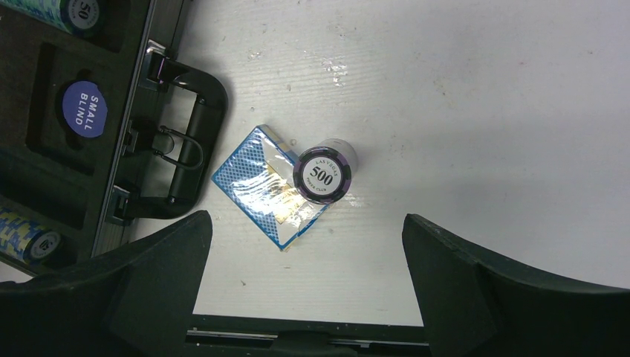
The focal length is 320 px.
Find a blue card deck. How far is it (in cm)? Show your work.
Location: (264, 189)
Endpoints: (236, 149), (311, 225)
Size in pixels = √((311 - 236)² + (225 - 149)²) = 107 px
True size ≈ 9.1 cm
Depth = focal length × true size / size in pixels = 320 × 9.1 / 107 = 27.2 cm
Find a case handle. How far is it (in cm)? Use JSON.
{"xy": [186, 141], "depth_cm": 27.7}
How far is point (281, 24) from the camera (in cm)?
26.8
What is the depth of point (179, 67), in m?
0.253
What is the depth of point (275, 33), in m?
0.270
